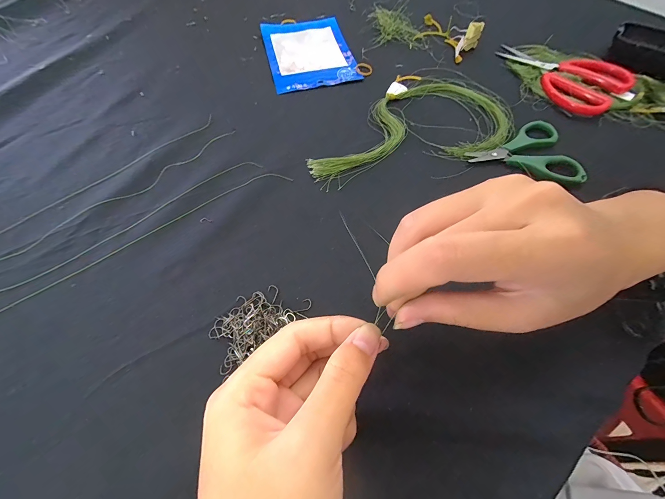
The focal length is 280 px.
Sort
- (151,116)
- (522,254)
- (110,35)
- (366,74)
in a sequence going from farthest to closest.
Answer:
1. (110,35)
2. (366,74)
3. (151,116)
4. (522,254)

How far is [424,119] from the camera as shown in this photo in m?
0.291

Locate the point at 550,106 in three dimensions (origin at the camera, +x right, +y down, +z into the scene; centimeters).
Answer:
(23.1, -15.2, 29.8)

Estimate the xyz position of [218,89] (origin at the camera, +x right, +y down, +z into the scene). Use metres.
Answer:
(-0.124, -0.175, 0.308)

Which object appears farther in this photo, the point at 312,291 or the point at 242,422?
the point at 312,291

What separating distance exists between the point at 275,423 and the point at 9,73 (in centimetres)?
49.7

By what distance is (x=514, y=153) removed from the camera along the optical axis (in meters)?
0.262

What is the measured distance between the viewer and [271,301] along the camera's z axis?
0.652ft

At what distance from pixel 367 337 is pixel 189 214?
188 mm

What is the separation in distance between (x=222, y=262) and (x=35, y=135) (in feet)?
0.843

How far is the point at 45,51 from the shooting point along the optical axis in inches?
13.75

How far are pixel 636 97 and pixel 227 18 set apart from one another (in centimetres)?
49.5

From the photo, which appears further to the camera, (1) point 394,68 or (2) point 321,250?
(1) point 394,68

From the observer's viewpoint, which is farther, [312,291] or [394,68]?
[394,68]

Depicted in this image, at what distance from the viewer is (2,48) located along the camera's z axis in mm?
349

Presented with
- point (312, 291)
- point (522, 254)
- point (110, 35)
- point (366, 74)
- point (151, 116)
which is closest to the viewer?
point (522, 254)

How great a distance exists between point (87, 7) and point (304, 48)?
33.1cm

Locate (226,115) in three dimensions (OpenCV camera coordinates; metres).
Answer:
(-0.109, -0.138, 0.289)

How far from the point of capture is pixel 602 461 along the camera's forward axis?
337mm

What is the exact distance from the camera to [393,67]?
0.335 meters

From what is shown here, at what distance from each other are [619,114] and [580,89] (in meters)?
0.045

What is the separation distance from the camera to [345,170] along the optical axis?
10.12 inches

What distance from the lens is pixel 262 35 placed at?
0.358m
